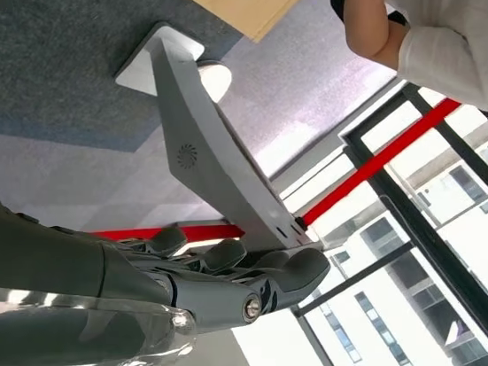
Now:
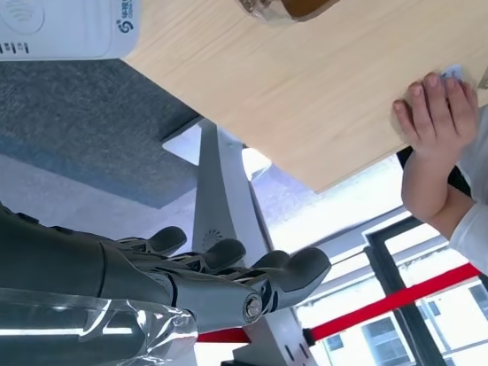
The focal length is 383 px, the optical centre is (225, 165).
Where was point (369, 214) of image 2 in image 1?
[340, 116]
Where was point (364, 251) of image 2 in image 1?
[343, 152]
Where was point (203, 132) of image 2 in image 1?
[152, 57]
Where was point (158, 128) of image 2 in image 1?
[107, 63]
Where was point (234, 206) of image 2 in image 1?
[200, 118]
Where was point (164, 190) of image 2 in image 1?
[132, 130]
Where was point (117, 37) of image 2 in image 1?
out of view
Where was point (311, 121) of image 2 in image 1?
out of view
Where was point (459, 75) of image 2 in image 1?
out of view
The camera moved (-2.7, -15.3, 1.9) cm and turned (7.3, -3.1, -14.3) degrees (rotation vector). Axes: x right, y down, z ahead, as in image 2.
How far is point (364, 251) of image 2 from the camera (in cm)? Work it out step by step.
Same point in image 1: (343, 152)
Lens distortion: small
Without the rotation = (343, 152) rotated by (-7.3, 3.1, 14.3) degrees = (360, 234)
Disparity in y = 234 − 251 = -17 px
Pixels from centre = 234 − 165 = 69 px
Depth = (focal length × move down − pixels from centre × move ahead) / disparity = (383 × (-15.3) − 69 × 1.9) / (-17) = (-5859.9 − 131.1) / (-17) = -5991 / (-17) = 352.4 cm
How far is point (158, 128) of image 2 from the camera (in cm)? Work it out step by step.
Same point in image 1: (107, 63)
Lens distortion: small
Without the rotation = (107, 63) rotated by (-7.3, 3.1, 14.3) degrees = (154, 92)
Disparity in y = 92 − 128 = -36 px
Pixels from centre = 92 − 165 = -73 px
Depth = (focal length × move down − pixels from centre × move ahead) / disparity = (383 × (-15.3) − (-73) × 1.9) / (-36) = (-5859.9 − (-138.7)) / (-36) = -5721.2 / (-36) = 158.9 cm
